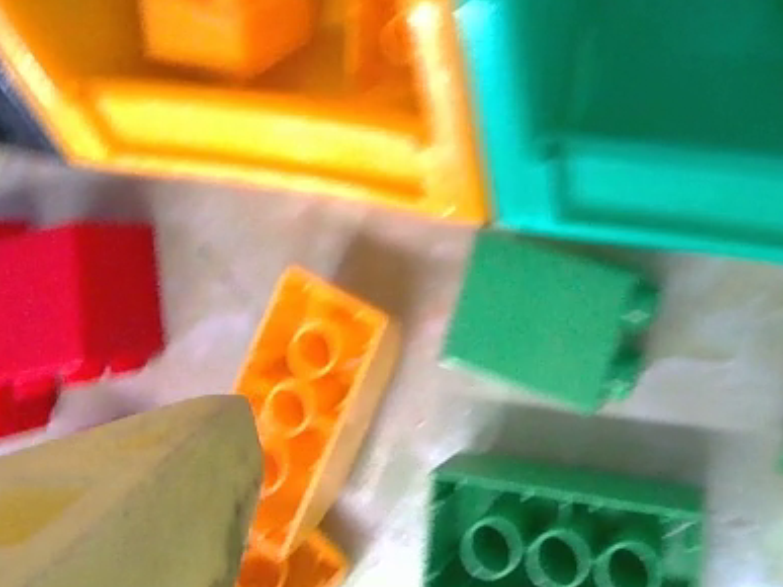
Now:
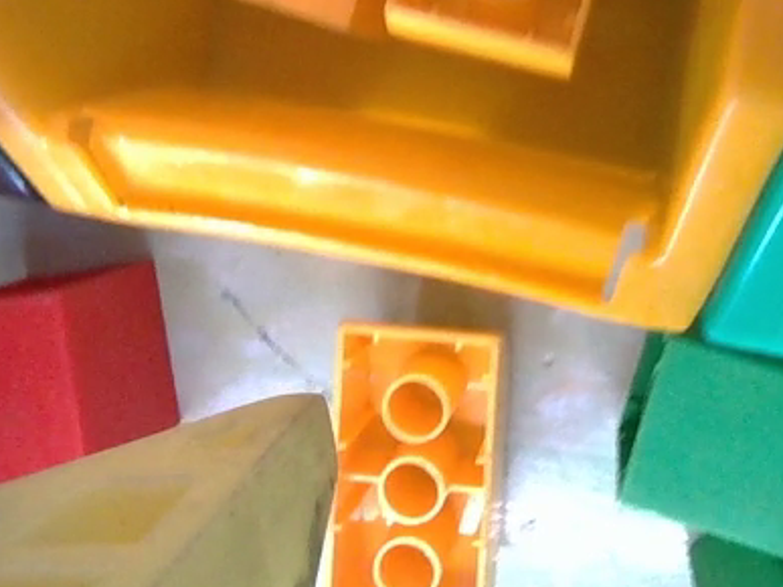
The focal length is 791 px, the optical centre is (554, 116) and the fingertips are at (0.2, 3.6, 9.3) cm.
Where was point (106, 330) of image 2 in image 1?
[107, 267]
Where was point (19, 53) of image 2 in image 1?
[40, 41]
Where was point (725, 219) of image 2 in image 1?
[455, 104]
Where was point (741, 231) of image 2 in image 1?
[467, 113]
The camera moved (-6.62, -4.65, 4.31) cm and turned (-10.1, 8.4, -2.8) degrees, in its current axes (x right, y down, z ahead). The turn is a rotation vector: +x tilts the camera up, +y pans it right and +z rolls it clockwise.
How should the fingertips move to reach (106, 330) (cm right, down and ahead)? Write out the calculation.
Match in image 1: (107, 267)
Lens distortion: small
Without the rotation = (107, 267) rotated by (10.1, -8.4, 2.8) degrees = (-56, 107)
Parallax in y = 107 − 330 = -223 px
Pixels from centre = 107 − 116 = -9 px
Depth = (focal length × move down − pixels from centre × move ahead) / parallax = (791 × (-4.65) − (-9) × 4.31) / (-223) = (-3678.15 − (-38.79)) / (-223) = -3639.36 / (-223) = 16.3 cm
Right of the camera = (x − centre x) × depth / focal length = (106 − 554) × 16.3 / 791 = -9.2 cm
Down from the camera = (y − centre y) × depth / focal length = (330 − 116) × 16.3 / 791 = 4.4 cm
Offset = (right, down, depth) − fingertips = (-9.2, 4.4, 16.3) − (0.2, 3.6, 9.3) = (-9.4, 0.8, 7.0) cm
Between the fingers? no
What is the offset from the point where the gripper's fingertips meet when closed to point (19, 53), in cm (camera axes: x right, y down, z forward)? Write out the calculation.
Match in image 1: (40, 41)
Lens distortion: small
Without the rotation = (40, 41) rotated by (10.1, -8.4, 2.8) degrees = (-161, -155)
Parallax in y = -155 − 53 = -208 px
Pixels from centre = -155 − 116 = -271 px
Depth = (focal length × move down − pixels from centre × move ahead) / parallax = (791 × (-4.65) − (-271) × 4.31) / (-208) = (-3678.15 − (-1168.01)) / (-208) = -2510.14 / (-208) = 12.1 cm
Right of the camera = (x − centre x) × depth / focal length = (19 − 554) × 12.1 / 791 = -8.2 cm
Down from the camera = (y − centre y) × depth / focal length = (53 − 116) × 12.1 / 791 = -1.0 cm
Offset = (right, down, depth) − fingertips = (-8.2, -1.0, 12.1) − (0.2, 3.6, 9.3) = (-8.4, -4.6, 2.8) cm
Between the fingers? no
